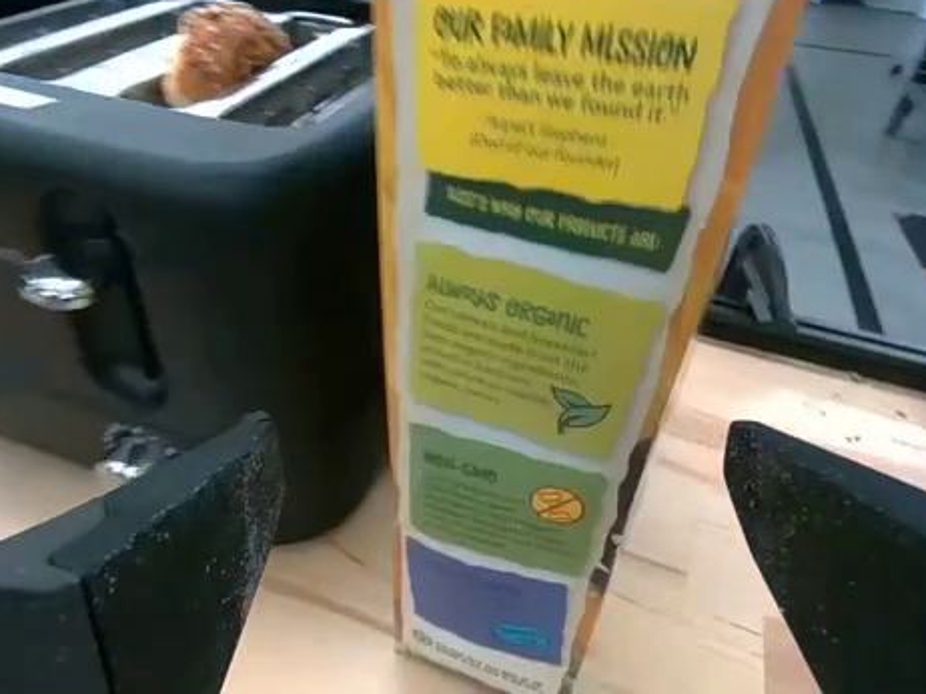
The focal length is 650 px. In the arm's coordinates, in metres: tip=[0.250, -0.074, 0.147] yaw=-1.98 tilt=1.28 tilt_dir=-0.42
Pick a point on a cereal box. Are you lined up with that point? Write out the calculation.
Cereal box: at (552, 315)
Going straight down, the gripper lands: below the picture
Gap right in the picture ≈ 0.009 m
Gap up in the picture ≈ 0.029 m
Picture right, in the arm's axes = (cos(yaw), sin(yaw)) = (cos(-1.98), sin(-1.98)) = (-0.398, -0.917)
Picture up, in the arm's axes = (-sin(yaw), cos(yaw)) = (0.917, -0.398)
Move = gap right · picture right + gap up · picture up = 0.009 · (-0.398, -0.917) + 0.029 · (0.917, -0.398) = (0.023, -0.020) m
New position = tip + move = (0.250, -0.074) + (0.023, -0.020) = (0.273, -0.094) m
Distance to move = √(0.023² + (-0.020)²) = 0.030 m
Lined up (within 0.02 m)? 0.030 ≥ 0.02, so no
